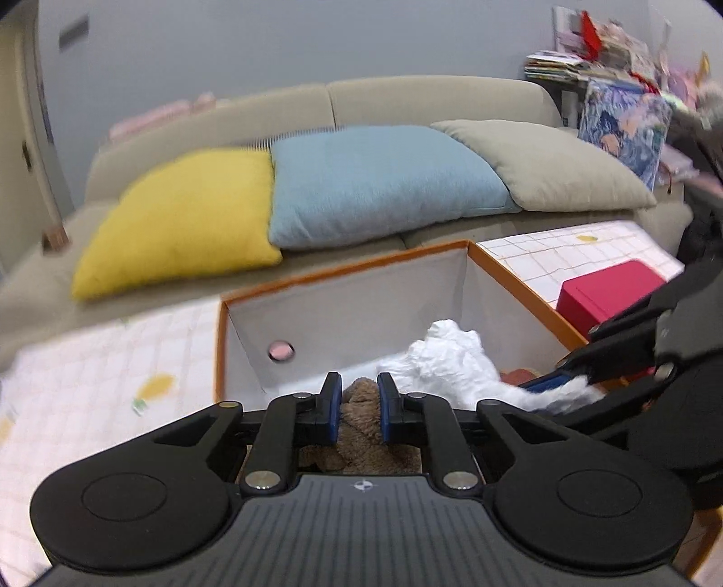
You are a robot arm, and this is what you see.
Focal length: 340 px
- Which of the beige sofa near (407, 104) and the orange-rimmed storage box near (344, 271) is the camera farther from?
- the beige sofa
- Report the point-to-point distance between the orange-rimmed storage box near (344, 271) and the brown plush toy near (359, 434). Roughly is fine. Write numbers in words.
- sixteen centimetres
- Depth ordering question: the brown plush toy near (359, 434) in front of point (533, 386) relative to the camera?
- yes
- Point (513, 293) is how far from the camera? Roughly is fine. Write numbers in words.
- twenty-three centimetres
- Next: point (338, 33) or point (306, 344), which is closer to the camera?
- point (306, 344)
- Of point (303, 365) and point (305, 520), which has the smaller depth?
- point (305, 520)
